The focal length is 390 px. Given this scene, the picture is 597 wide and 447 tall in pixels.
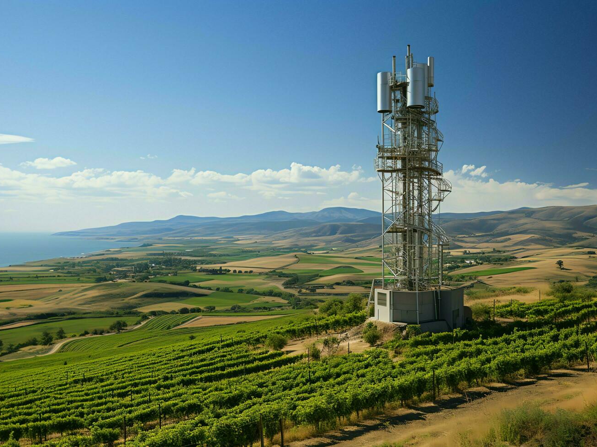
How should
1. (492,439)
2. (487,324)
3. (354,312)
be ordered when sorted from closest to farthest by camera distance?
(492,439), (487,324), (354,312)

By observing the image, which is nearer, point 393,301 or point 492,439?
point 492,439

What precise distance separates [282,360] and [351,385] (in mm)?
11553

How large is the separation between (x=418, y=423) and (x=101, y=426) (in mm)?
17417

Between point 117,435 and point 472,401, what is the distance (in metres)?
19.3

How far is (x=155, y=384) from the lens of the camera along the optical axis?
101 feet

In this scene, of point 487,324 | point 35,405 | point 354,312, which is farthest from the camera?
point 354,312

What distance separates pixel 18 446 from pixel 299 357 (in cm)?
1916

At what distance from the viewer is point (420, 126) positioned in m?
37.9

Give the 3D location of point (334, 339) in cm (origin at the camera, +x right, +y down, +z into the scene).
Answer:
(322, 1028, 3490)

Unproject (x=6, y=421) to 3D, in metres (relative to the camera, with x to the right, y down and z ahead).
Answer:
(-18.85, 12.80, 25.68)

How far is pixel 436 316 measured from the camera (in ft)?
115

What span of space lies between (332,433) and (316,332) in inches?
936

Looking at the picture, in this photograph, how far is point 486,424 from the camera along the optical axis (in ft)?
52.5

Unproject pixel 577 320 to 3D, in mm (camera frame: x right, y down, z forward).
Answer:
(25915, 9054, 36204)

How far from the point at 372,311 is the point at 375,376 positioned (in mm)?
19076

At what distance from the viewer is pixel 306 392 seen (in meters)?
23.1

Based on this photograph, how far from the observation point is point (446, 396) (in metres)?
22.0

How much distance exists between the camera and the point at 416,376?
21963mm

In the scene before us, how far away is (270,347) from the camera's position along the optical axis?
38.1m

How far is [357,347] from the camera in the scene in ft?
110

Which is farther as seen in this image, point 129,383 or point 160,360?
point 160,360

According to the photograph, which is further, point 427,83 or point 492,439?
point 427,83
